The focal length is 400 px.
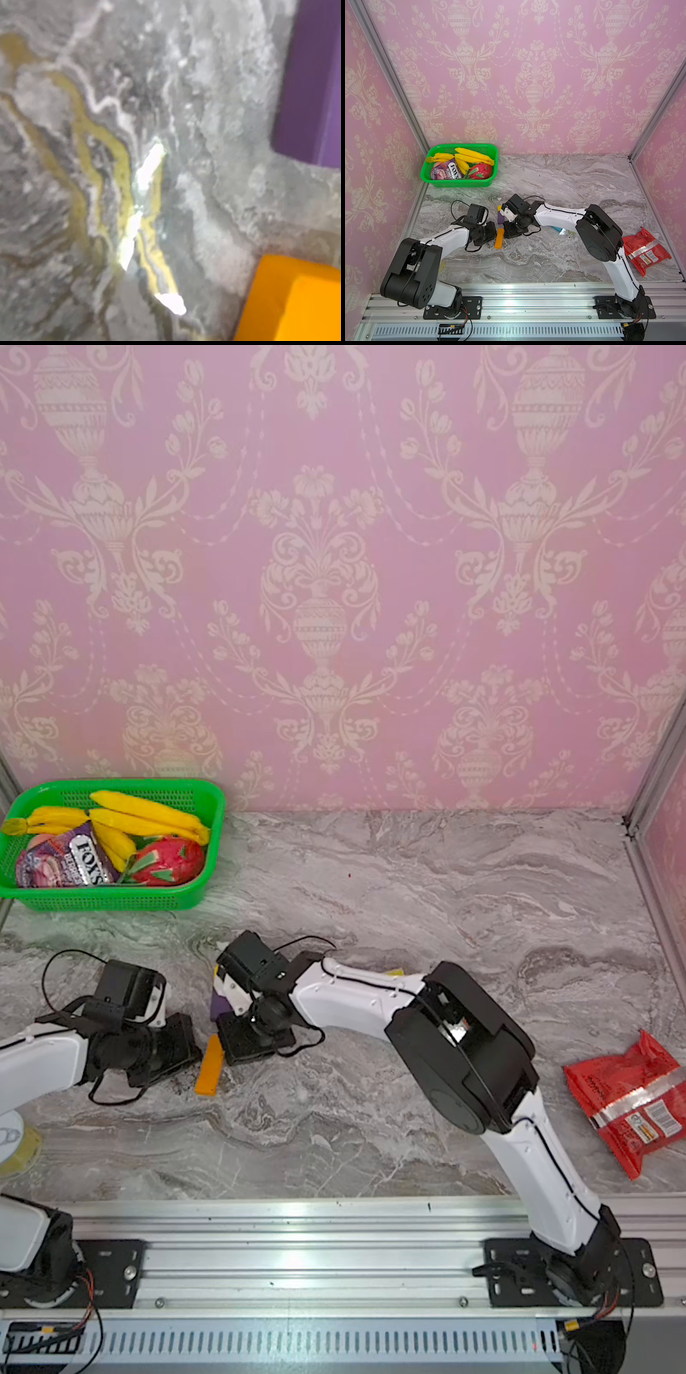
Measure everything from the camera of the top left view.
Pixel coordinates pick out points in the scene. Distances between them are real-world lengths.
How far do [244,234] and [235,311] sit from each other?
0.019 metres

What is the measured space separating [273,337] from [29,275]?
54 millimetres

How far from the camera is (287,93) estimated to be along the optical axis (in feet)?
0.291

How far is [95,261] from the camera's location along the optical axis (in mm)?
82

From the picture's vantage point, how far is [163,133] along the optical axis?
0.082 metres

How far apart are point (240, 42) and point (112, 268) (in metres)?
0.052

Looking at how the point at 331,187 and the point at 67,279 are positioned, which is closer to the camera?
the point at 67,279

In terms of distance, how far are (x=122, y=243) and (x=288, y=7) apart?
0.061m

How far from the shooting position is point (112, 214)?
0.081 meters

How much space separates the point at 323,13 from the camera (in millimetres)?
80

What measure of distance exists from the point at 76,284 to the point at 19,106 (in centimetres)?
3.4

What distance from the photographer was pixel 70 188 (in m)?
0.077

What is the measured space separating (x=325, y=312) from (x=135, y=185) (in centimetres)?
5.4

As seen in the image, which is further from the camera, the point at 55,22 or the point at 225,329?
the point at 225,329

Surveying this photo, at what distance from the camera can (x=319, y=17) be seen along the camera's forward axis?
81 mm

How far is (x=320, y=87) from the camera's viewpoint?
0.263ft

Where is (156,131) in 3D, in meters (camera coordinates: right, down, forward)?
(-0.003, -0.008, 0.081)

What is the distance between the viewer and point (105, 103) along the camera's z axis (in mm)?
75

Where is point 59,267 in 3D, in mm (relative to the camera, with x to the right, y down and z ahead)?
(-21, 17, 79)

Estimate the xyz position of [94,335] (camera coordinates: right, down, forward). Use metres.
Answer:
(-0.016, 0.032, 0.086)
